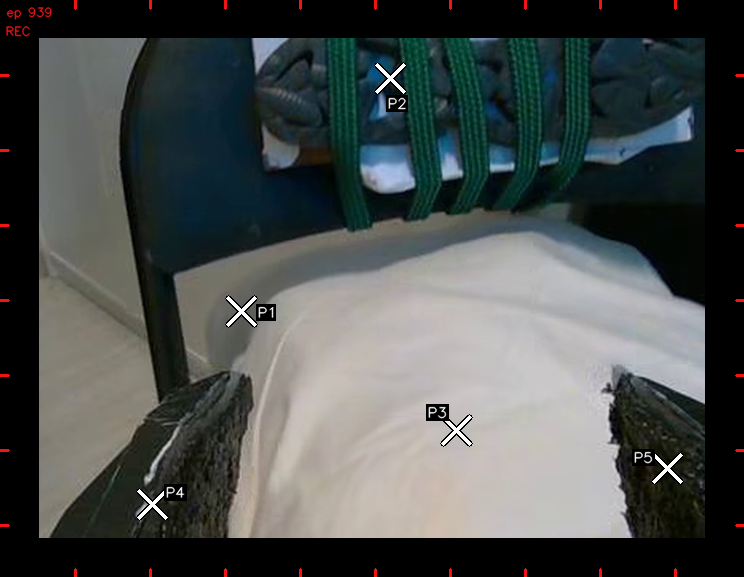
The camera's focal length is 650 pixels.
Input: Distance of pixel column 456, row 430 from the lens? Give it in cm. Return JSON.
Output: {"answer_cm": 27.1}
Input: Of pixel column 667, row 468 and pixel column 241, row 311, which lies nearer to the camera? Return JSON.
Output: {"answer": "pixel column 667, row 468"}
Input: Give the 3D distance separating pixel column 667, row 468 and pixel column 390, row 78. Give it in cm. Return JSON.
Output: {"answer_cm": 29.7}
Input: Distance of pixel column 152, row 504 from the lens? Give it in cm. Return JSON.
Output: {"answer_cm": 7.1}
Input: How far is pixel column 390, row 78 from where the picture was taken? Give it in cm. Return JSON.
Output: {"answer_cm": 35.0}
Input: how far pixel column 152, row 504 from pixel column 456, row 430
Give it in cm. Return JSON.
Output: {"answer_cm": 21.2}
